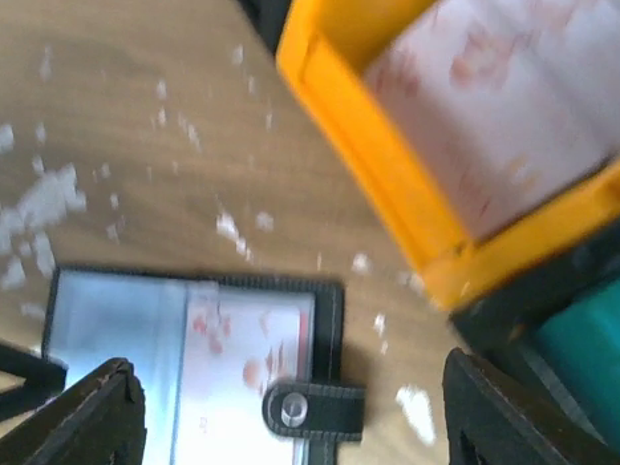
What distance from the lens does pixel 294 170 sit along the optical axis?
0.782ft

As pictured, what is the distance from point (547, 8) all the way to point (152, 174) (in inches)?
7.53

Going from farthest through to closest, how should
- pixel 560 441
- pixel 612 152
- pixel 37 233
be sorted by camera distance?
pixel 37 233
pixel 612 152
pixel 560 441

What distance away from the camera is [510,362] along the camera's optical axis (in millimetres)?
169

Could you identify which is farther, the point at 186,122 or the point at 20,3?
the point at 20,3

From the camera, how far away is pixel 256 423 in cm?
22.2

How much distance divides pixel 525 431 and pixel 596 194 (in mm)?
82

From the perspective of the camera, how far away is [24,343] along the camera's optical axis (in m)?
0.275

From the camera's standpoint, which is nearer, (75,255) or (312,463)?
(312,463)

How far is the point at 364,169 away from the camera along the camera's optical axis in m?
0.191

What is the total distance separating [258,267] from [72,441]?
17.0 centimetres

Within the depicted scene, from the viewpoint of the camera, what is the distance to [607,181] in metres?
0.129

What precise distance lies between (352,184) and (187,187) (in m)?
0.083

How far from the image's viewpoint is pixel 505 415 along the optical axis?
75 millimetres

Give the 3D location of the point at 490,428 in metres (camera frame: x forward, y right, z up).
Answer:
(0.081, 0.027, -0.030)

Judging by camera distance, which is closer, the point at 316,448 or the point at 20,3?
the point at 316,448

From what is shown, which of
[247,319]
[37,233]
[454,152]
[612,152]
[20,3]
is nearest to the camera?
[612,152]

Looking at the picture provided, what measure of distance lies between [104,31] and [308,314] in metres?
0.196

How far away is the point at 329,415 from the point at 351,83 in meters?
0.126

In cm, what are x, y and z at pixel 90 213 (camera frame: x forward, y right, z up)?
(27.0, -11.6, 1.0)

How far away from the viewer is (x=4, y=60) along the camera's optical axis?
0.990ft

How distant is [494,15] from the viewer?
0.200m

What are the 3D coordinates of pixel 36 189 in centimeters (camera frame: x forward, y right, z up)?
(28.4, -15.3, 2.4)
